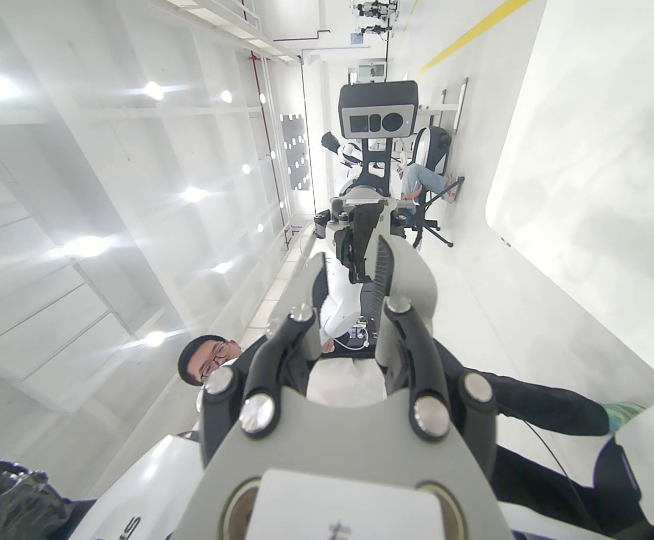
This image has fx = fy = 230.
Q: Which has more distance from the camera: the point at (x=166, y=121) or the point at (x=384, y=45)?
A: Probably the point at (x=384, y=45).
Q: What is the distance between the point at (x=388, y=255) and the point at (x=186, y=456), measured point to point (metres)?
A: About 0.46 m, straight-line.
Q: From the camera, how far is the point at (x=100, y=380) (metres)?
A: The camera is 3.20 m from the point at (x=100, y=380).
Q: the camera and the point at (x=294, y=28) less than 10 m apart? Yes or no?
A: yes
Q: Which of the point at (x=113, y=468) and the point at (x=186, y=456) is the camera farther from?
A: The point at (x=113, y=468) lies farther out.
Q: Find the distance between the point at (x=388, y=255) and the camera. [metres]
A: The camera is 0.11 m from the point at (x=388, y=255).
